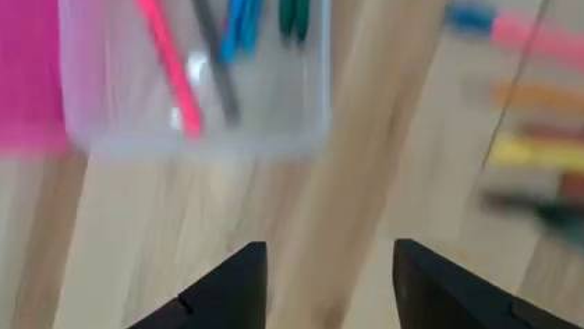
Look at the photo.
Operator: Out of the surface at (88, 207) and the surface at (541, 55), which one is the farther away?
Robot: the surface at (88, 207)
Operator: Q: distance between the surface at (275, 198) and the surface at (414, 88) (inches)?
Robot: about 3.9 in
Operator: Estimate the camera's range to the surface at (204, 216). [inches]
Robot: about 10.5 in
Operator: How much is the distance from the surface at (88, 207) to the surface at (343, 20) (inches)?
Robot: about 7.3 in
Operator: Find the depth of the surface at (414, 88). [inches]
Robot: about 9.7 in
